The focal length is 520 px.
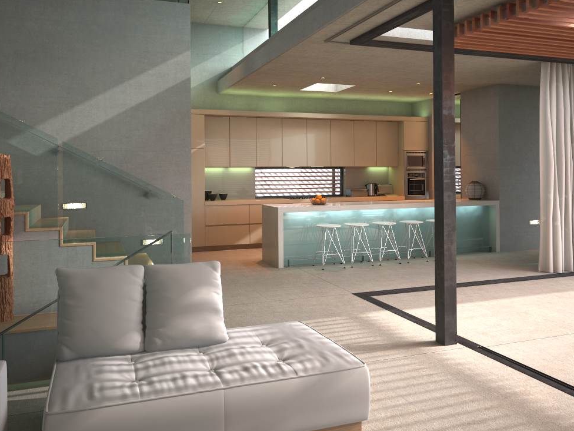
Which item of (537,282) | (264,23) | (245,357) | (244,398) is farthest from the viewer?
(264,23)

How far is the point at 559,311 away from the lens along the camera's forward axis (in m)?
5.44

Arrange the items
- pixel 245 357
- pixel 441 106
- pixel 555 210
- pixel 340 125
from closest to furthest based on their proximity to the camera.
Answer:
pixel 245 357, pixel 441 106, pixel 555 210, pixel 340 125

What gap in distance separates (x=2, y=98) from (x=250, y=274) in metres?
3.91

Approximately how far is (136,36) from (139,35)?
36 mm

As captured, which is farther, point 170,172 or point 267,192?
point 267,192

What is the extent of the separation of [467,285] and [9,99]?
617 centimetres

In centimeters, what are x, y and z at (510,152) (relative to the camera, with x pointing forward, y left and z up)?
(918, -396, 111)

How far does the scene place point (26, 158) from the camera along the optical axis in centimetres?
531

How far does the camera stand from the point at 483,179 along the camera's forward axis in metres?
9.50

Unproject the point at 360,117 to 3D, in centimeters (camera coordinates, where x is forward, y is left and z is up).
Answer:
(1037, -148, 197)

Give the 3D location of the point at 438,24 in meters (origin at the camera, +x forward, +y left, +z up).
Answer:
(4.16, -1.25, 1.57)

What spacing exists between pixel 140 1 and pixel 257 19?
2.78m

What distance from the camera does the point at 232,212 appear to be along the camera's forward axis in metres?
9.59

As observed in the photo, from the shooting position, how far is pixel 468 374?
3.75 meters

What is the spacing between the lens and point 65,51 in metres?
6.54

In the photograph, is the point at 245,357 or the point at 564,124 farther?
the point at 564,124

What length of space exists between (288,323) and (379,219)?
16.9 feet

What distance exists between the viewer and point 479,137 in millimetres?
9515

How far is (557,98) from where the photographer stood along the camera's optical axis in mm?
7223

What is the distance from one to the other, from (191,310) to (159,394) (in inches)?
27.3

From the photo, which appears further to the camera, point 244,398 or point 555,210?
point 555,210

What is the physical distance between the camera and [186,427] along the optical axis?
2.50 metres
